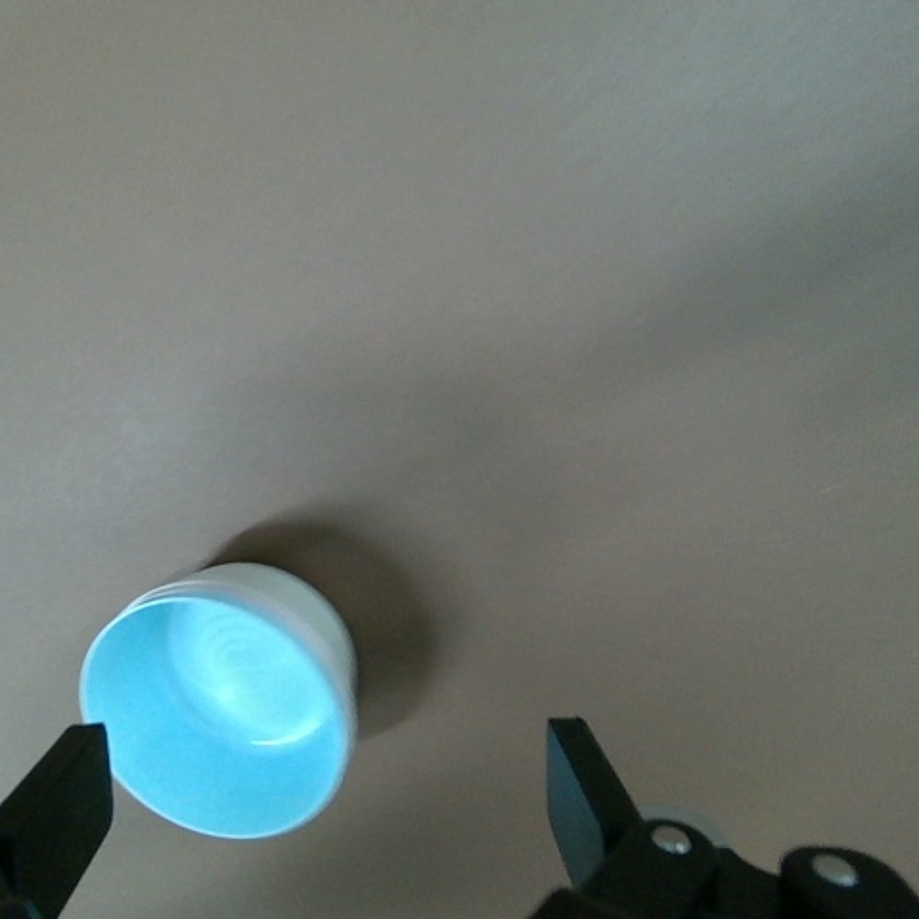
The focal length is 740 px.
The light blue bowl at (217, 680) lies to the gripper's left.
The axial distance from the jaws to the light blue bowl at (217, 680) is 0.175 metres.
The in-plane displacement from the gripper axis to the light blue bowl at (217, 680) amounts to 0.062 metres to the left and 0.062 metres down.
